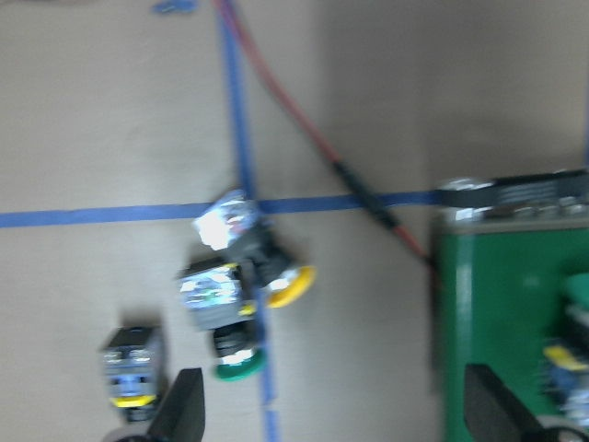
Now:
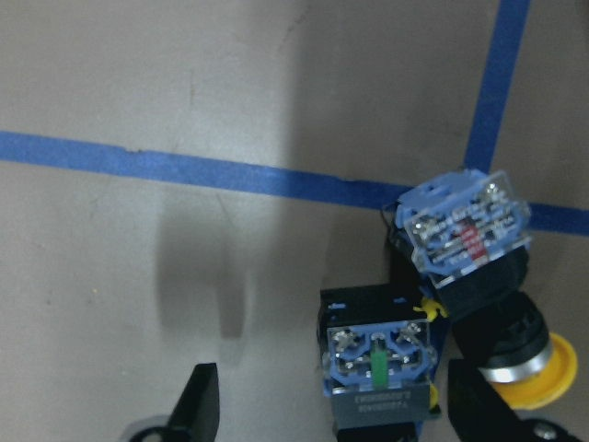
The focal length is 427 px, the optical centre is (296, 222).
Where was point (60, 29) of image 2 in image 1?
[22, 160]
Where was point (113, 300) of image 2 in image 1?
[78, 292]
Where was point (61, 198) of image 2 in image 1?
[39, 242]
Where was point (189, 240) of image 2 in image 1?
[110, 252]
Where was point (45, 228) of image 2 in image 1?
[34, 260]
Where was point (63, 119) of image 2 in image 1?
[33, 202]
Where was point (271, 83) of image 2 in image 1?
[132, 164]
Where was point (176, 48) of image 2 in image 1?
[80, 157]
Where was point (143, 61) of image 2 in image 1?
[66, 166]
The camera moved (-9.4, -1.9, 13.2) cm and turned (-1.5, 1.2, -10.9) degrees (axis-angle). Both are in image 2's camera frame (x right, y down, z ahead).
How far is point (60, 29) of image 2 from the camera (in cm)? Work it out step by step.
Same point in image 1: (22, 160)
Lens distortion: small
Corrected for the turn = (22, 160) rotated by (1.5, -1.2, 10.9) degrees = (26, 95)
Shift in y = 95 - 29 = 66 px
Pixels from centre = 95 - 222 = -127 px
Depth = (focal length * move down - pixels from centre * move ahead) / shift = (427 * (-1.9) - (-127) * 13.2) / 66 = (-811.3 - (-1676.4)) / 66 = 865.1 / 66 = 13.1 cm
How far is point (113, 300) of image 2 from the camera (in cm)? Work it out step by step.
Same point in image 1: (78, 292)
Lens distortion: small
Corrected for the turn = (78, 292) rotated by (1.5, -1.2, 10.9) degrees = (59, 238)
Shift in y = 238 - 300 = -62 px
Pixels from centre = 238 - 222 = 16 px
Depth = (focal length * move down - pixels from centre * move ahead) / shift = (427 * (-1.9) - 16 * 13.2) / (-62) = (-811.3 - 211.2) / (-62) = -1022.5 / (-62) = 16.5 cm
